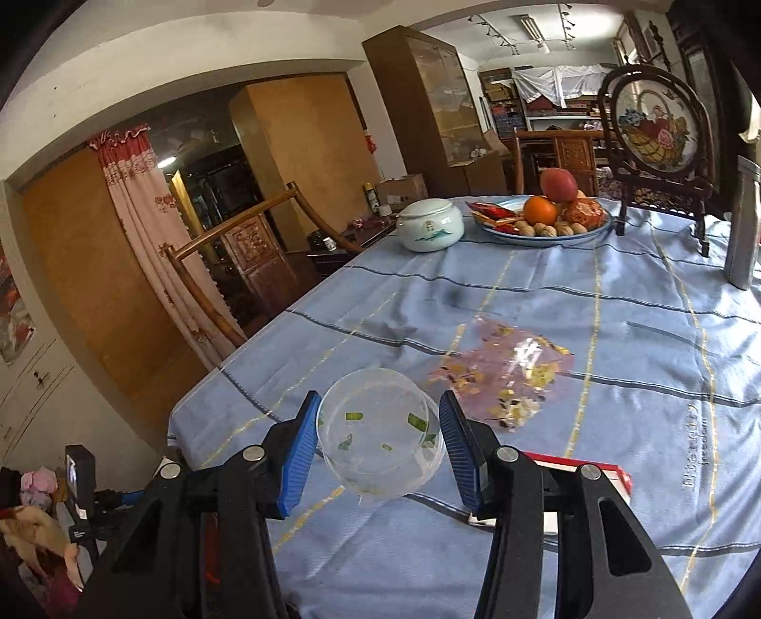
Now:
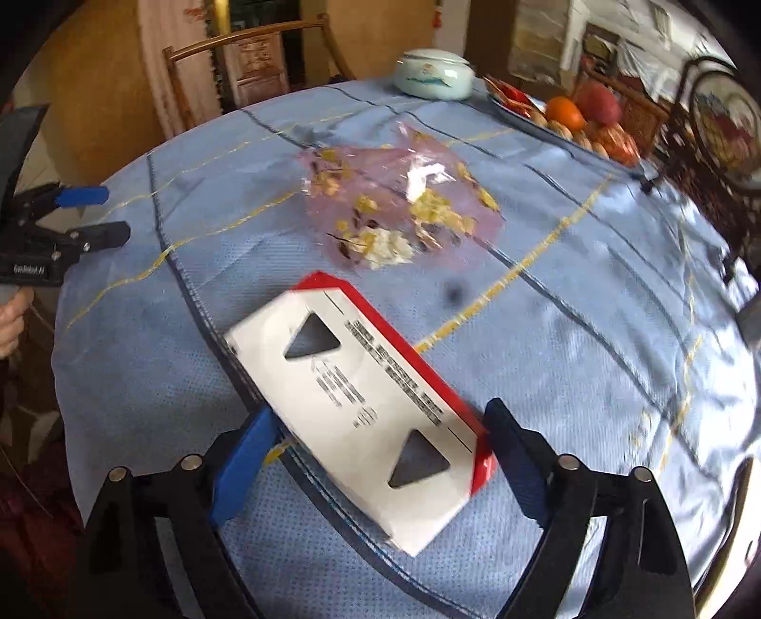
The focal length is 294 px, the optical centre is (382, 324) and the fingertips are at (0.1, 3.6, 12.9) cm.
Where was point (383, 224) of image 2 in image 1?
[519, 399]
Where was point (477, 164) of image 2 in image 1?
[521, 309]
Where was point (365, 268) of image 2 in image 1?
[518, 427]
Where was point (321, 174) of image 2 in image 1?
[458, 382]
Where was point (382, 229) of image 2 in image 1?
[520, 402]
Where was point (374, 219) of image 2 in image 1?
[514, 399]
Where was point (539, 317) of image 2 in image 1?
[612, 398]
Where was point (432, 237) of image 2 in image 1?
[545, 391]
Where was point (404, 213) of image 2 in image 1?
[525, 385]
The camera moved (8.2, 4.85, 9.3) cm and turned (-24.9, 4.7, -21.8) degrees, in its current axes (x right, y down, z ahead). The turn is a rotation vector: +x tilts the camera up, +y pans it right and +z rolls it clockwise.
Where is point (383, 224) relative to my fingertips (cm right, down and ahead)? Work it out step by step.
Same point in image 1: (519, 399)
Lens distortion: too large to triangulate
Estimated depth ≈ 14.3 cm
Right of the camera ≈ 0.1 cm
Down from the camera ≈ -5.1 cm
From the fingertips = (right, down, depth) − fingertips = (0.1, -5.1, 14.3) − (0.1, 3.6, 12.9) = (0.0, -8.7, 1.4) cm
If I closed now, would that point be between the fingertips? no
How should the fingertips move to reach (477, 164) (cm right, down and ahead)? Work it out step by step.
Same point in image 1: (521, 309)
Lens distortion: too large to triangulate
Estimated depth ≈ 24.2 cm
Right of the camera ≈ 9.1 cm
Down from the camera ≈ -15.4 cm
From the fingertips = (right, down, depth) − fingertips = (9.1, -15.4, 24.2) − (0.1, 3.6, 12.9) = (9.0, -19.0, 11.3) cm
If I closed now, would that point be between the fingertips? no
